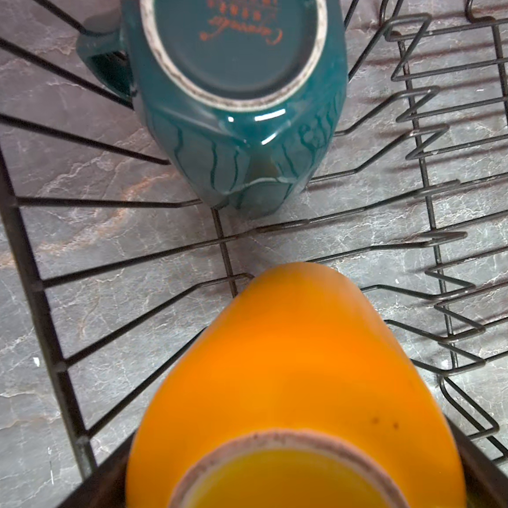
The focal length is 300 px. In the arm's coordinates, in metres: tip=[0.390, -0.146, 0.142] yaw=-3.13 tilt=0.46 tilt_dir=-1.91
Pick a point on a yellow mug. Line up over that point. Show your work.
Yellow mug: at (294, 429)
Spot straight below the gripper: (263, 326)
Offset right in the picture ≈ -0.007 m (measured in the arm's xy plane; from this camera angle, the point appears right of the landing spot)
Offset up in the picture ≈ 0.021 m (measured in the arm's xy plane; from this camera angle, the point appears below the landing spot)
Picture right, in the arm's axes = (cos(yaw), sin(yaw)) = (cos(-3.13), sin(-3.13)) = (-1.000, -0.012)
Picture up, in the arm's axes = (-sin(yaw), cos(yaw)) = (0.012, -1.000)
Move = offset right × picture right + offset up × picture up = -0.007 × (-1.000, -0.012) + 0.021 × (0.012, -1.000) = (0.007, -0.021) m
Target = tip + move = (0.390, -0.146) + (0.007, -0.021) = (0.397, -0.167) m
Length of the move = √(0.007² + (-0.021)²) = 0.022 m
Lined up before the move (within 0.02 m)? 0.022 ≥ 0.02, so no
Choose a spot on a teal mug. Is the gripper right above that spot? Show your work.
Teal mug: at (230, 71)
Spot straight below the gripper: (263, 326)
Offset right in the picture ≈ -0.019 m
Offset up in the picture ≈ 0.096 m
Picture right, in the arm's axes = (cos(yaw), sin(yaw)) = (cos(-3.13), sin(-3.13)) = (-1.000, -0.012)
Picture up, in the arm's axes = (-sin(yaw), cos(yaw)) = (0.012, -1.000)
Move = offset right × picture right + offset up × picture up = -0.019 × (-1.000, -0.012) + 0.096 × (0.012, -1.000) = (0.020, -0.096) m
Target = tip + move = (0.390, -0.146) + (0.020, -0.096) = (0.410, -0.242) m
Length of the move = √(0.020² + (-0.096)²) = 0.098 m
Lined up (within 0.02 m)? 0.098 ≥ 0.02, so no
